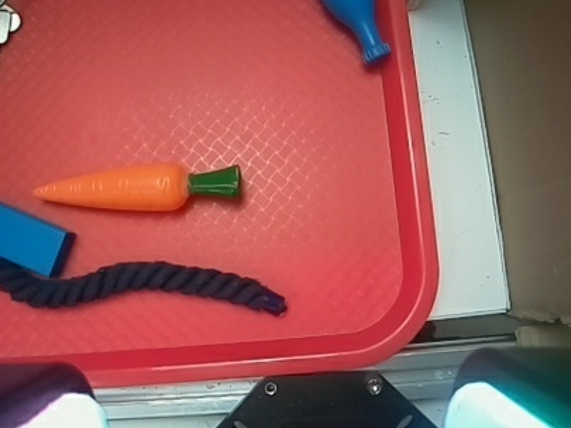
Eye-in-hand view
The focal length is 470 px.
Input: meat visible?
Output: No.
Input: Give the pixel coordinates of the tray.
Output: (254, 51)
